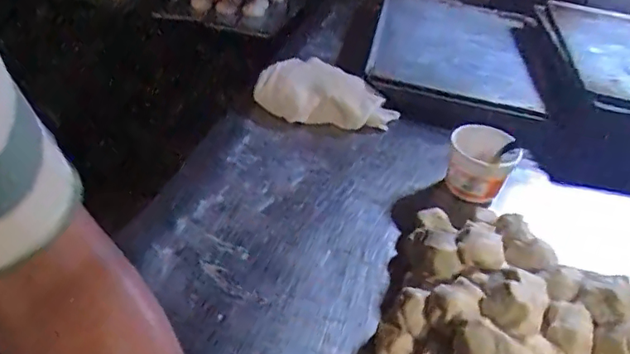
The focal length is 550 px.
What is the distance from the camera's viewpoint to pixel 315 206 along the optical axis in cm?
73.8

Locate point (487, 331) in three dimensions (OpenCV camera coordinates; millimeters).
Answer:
(153, 137, 493)

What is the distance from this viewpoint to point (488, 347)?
472 millimetres

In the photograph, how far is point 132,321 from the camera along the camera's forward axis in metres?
0.326

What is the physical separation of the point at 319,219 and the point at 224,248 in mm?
143

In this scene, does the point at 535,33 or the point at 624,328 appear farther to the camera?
the point at 535,33

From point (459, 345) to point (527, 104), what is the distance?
0.520 meters

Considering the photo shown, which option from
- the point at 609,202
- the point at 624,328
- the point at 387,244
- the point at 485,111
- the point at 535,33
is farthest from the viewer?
the point at 535,33

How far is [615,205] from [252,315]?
0.547 meters

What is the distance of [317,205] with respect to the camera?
73.8 cm

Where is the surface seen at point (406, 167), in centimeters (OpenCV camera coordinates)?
(13.2, -1.3, 79.6)

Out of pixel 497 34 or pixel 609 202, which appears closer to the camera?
pixel 609 202

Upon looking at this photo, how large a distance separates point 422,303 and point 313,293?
128mm

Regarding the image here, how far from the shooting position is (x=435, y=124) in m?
0.836

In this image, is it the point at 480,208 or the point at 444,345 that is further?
the point at 480,208

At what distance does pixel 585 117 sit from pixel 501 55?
0.270 metres

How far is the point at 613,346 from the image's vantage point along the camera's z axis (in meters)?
0.503

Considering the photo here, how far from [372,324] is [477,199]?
0.262 metres

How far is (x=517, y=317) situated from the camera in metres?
0.494

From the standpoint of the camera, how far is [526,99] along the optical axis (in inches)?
35.60

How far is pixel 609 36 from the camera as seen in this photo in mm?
1074

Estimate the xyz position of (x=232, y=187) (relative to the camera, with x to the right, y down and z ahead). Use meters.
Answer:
(-0.112, 0.015, 0.744)

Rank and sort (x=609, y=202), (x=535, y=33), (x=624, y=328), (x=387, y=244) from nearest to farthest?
(x=624, y=328) < (x=387, y=244) < (x=609, y=202) < (x=535, y=33)
